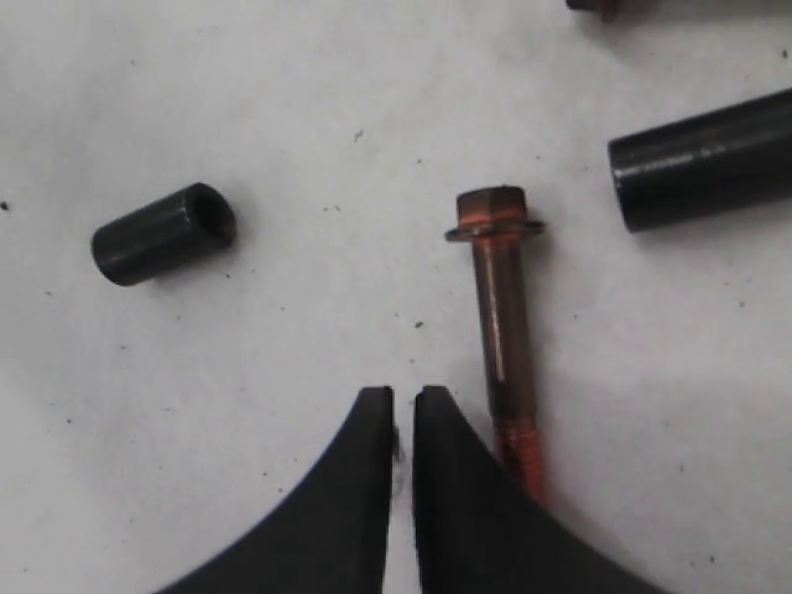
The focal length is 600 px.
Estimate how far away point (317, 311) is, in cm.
15.3
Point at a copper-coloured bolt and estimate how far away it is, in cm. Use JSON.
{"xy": [501, 322], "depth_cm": 12.3}
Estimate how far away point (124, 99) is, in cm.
18.2
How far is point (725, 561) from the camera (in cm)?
11.5
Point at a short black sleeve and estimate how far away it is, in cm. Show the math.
Location: (165, 234)
Edges: (97, 267), (231, 207)
Span in the image = √((231 − 97)² + (267 − 207)²) = 147 px
True span ≈ 3.8 cm
Distance from the camera = focal length × true span ÷ span in the image = 600 × 3.8 ÷ 147 = 15.5 cm
